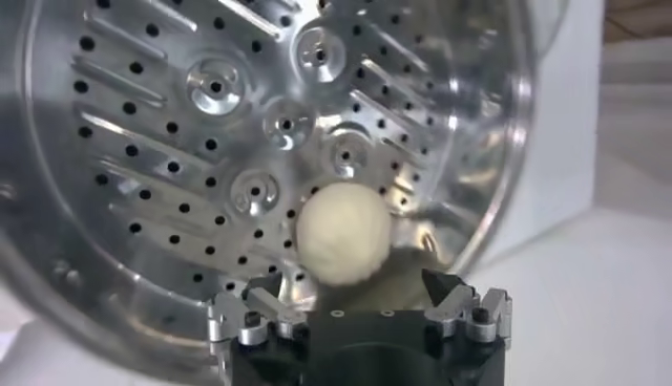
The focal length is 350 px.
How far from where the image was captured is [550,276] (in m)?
0.521

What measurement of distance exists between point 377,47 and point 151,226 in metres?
0.197

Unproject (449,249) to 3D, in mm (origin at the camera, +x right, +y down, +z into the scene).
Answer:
(83, 37, 256)

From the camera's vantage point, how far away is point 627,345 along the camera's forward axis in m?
0.395

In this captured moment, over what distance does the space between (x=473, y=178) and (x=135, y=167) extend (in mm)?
234

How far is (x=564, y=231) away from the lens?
611 mm

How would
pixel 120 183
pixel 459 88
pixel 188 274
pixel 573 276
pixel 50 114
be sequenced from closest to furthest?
pixel 50 114, pixel 120 183, pixel 188 274, pixel 459 88, pixel 573 276

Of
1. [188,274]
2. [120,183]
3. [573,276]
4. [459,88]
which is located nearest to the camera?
[120,183]

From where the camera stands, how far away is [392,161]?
279mm

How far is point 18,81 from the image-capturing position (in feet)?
0.567

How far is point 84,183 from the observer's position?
202 mm

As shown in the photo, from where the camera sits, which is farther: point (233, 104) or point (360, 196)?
point (360, 196)

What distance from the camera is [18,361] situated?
13.50 inches

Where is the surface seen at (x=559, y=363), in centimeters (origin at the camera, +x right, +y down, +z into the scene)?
(25.4, 18.9, 39.4)

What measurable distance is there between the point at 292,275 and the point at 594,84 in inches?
23.25

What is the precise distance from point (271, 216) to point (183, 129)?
84mm

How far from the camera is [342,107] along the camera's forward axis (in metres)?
0.249

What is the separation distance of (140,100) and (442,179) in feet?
0.741

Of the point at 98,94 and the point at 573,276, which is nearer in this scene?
the point at 98,94

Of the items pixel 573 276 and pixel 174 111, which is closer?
pixel 174 111

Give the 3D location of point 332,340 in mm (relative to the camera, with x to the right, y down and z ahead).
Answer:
(-3, 59, 143)

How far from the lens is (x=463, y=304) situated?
166 millimetres

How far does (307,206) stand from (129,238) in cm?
11.8
